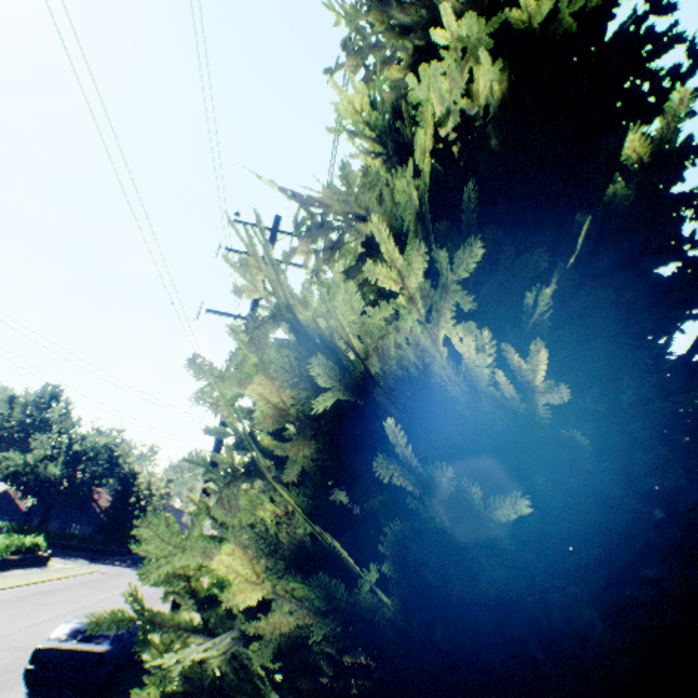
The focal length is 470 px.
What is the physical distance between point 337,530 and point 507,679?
79 centimetres

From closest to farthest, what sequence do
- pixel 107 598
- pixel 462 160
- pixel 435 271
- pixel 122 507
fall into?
pixel 435 271 → pixel 462 160 → pixel 107 598 → pixel 122 507

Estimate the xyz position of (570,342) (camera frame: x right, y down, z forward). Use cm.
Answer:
(83, -2, 173)

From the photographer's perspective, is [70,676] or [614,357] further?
[70,676]

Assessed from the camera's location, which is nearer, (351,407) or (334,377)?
(334,377)

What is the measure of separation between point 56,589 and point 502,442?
108 feet

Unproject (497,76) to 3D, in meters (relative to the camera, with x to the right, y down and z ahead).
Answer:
(0.69, -1.25, 2.21)

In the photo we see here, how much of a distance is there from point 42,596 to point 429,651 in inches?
1172

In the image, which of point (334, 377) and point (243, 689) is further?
point (243, 689)

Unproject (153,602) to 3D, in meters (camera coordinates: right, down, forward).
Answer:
(-11.20, 14.62, 26.95)

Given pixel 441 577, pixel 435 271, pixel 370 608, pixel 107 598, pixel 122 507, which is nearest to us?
pixel 370 608

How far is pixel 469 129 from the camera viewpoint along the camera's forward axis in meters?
2.64

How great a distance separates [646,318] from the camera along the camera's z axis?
1905 mm

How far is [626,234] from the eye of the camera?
171 centimetres

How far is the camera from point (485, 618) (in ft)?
5.66

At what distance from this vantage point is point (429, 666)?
4.31 ft

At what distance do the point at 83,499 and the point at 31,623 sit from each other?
3742 cm

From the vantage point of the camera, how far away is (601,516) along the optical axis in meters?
1.49

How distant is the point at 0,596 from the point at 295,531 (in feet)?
93.7

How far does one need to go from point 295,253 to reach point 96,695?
13.7 m

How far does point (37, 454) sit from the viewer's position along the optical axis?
55.3 metres

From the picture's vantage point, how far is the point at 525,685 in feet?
5.14

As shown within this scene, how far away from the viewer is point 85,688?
11318mm
